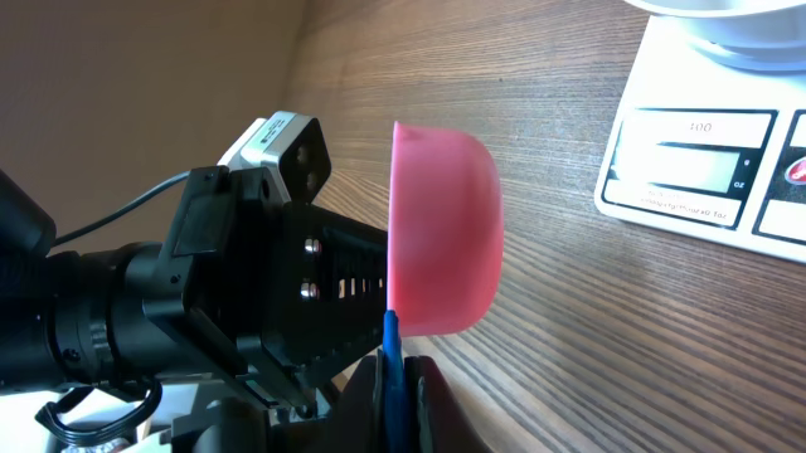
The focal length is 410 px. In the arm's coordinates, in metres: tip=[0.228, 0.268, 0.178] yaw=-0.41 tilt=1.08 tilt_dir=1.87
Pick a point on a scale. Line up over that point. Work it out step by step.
Scale: pixel (703, 171)
Going straight down, the gripper lands at: (685, 365)
Offset right in the picture ≈ 0.031 m
Offset up in the picture ≈ 0.092 m
Picture right, in the arm's axes = (cos(yaw), sin(yaw)) = (cos(-0.41), sin(-0.41)) = (0.917, -0.399)
Picture up, in the arm's axes = (-sin(yaw), cos(yaw)) = (0.399, 0.917)
Move = offset right × picture right + offset up × picture up = 0.031 × (0.917, -0.399) + 0.092 × (0.399, 0.917) = (0.065, 0.072) m
Goal = tip + move = (0.228, 0.268) + (0.065, 0.072) = (0.293, 0.340) m
Length of the move = √(0.065² + 0.072²) = 0.097 m
Lined up before the move (within 0.02 m)? 0.097 ≥ 0.02, so no
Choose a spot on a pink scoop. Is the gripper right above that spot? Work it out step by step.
Pink scoop: pixel (446, 214)
Going straight down, the gripper lands at: (685, 365)
Offset right in the picture ≈ 0.002 m
Offset up in the picture ≈ 0.043 m
Picture right, in the arm's axes = (cos(yaw), sin(yaw)) = (cos(-0.41), sin(-0.41)) = (0.917, -0.399)
Picture up, in the arm's axes = (-sin(yaw), cos(yaw)) = (0.399, 0.917)
Move = offset right × picture right + offset up × picture up = 0.002 × (0.917, -0.399) + 0.043 × (0.399, 0.917) = (0.019, 0.039) m
Goal = tip + move = (0.228, 0.268) + (0.019, 0.039) = (0.247, 0.307) m
Length of the move = √(0.019² + 0.039²) = 0.043 m
Lined up (within 0.02 m)? 0.043 ≥ 0.02, so no
